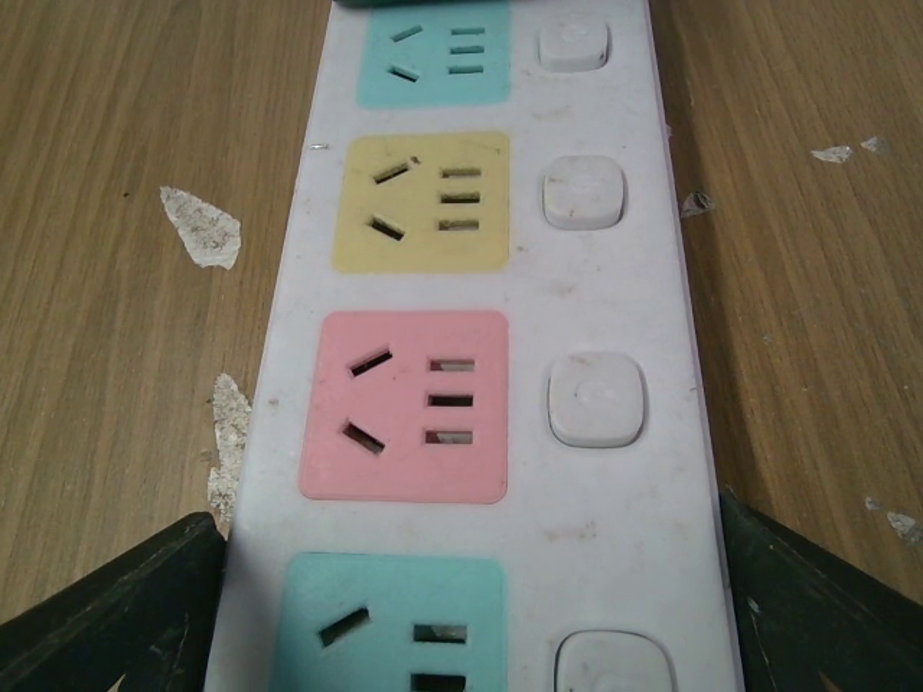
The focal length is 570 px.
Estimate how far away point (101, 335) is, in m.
0.14
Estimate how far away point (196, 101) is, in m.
0.17
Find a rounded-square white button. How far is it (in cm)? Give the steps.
Location: (594, 388)
Edge pixels: (548, 400), (643, 400)
Span in pixels = 643 - 548 = 95 px
Physical span ≈ 1.5 cm
Distance from the camera = focal length * physical span / span in pixels = 570 * 1.5 / 95 = 9.0 cm
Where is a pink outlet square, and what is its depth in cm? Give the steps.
Location: (408, 395)
Edge pixels: (310, 405), (506, 408)
Span in pixels = sqrt((506 - 310)^2 + (408 - 405)^2) = 196 px
Physical span ≈ 3.3 cm
Distance from the camera = focal length * physical span / span in pixels = 570 * 3.3 / 196 = 9.6 cm
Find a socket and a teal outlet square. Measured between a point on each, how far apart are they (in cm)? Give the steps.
Socket: at (424, 201), depth ≈ 11.1 cm
Teal outlet square: at (382, 623), depth ≈ 8.1 cm
Offset across the image ≈ 6.9 cm
Depth offset = 11.1 - 8.1 = 3.0 cm
Total distance = sqrt(offset across the image^2 + depth offset^2) = sqrt(6.9^2 + 3.0^2) = 7.5 cm
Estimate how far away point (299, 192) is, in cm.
11.5
